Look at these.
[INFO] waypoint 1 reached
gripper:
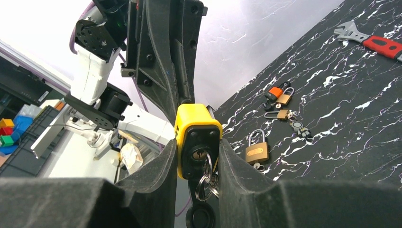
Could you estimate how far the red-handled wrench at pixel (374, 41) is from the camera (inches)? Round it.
20
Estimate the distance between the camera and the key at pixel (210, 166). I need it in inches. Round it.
5
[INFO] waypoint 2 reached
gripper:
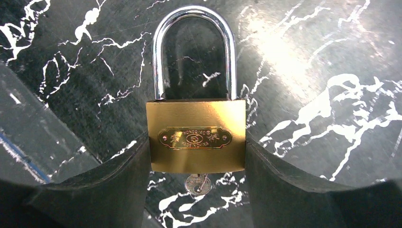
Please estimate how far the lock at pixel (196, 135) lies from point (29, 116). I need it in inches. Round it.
7
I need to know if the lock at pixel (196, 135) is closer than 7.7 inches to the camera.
Yes
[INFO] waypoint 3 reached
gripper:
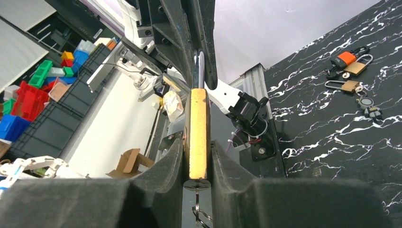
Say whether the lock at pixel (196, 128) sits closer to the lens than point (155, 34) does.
Yes
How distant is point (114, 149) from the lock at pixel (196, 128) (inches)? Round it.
98
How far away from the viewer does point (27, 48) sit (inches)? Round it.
92
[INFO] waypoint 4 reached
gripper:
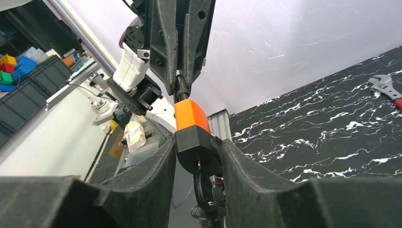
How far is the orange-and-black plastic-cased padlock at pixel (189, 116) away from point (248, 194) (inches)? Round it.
3
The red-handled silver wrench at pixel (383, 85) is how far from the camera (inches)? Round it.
24
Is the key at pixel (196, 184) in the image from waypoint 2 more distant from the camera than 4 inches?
Yes
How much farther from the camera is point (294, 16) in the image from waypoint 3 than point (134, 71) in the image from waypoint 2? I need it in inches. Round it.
20
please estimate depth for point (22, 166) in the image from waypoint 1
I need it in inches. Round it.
79
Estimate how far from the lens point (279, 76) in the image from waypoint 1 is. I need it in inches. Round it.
28
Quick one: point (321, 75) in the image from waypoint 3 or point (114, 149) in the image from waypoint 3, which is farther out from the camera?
point (114, 149) in the image from waypoint 3
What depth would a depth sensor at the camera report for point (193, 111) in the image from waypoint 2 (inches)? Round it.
5
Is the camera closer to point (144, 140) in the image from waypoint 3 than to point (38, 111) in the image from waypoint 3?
No
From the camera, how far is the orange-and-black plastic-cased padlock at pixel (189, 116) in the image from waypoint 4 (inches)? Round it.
6
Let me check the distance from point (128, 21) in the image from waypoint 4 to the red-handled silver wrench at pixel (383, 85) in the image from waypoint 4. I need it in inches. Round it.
32
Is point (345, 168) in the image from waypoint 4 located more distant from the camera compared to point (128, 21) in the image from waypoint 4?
No
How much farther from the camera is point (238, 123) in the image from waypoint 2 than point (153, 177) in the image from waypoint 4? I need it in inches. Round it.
2
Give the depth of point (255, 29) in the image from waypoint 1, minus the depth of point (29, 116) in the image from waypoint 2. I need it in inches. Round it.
22
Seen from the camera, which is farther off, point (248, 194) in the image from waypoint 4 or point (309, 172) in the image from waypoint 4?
point (309, 172) in the image from waypoint 4
